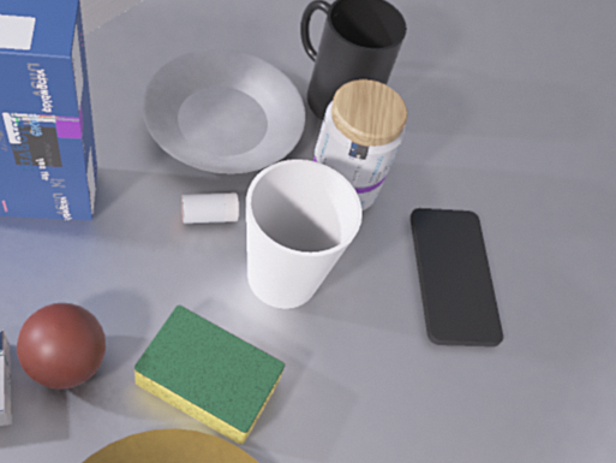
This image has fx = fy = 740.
> How far does the camera sit from the cup at (297,223) in meters? Number only.
0.653
> Along the viewing direction, how far away is the phone at (455,278) in meters? Number only.
0.691
> Depth reading at the mug at (344,57) in meters? Number only.
0.703
> Camera-to-battery at (209,207) range in meters? Number only.
0.666
> The mug at (344,57) to the phone at (455,278), how far in meters? Number only.
0.232
> Tell me how far into the scene the surface at (173,461) sits, measured from the camera. (Unit: meters) Number only.
0.551
> What distance is the surface at (54,177) from the camera at in meters? Number only.
0.607
